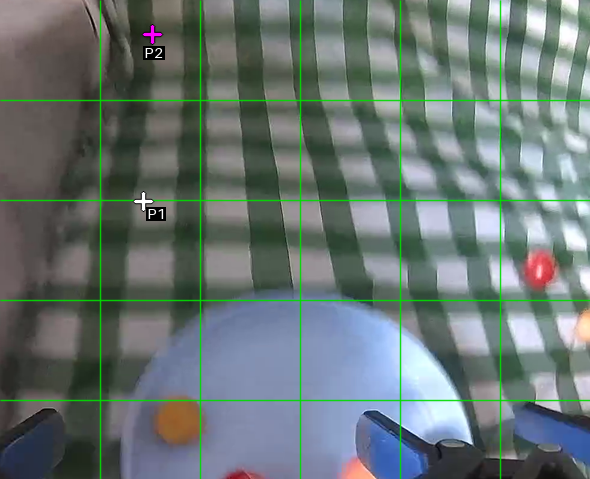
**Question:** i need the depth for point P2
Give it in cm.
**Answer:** I'd say 44.9 cm.

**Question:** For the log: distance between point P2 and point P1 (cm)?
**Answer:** Roughly 23.2 cm.

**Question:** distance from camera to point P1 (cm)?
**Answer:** Looks like 34.1 cm.

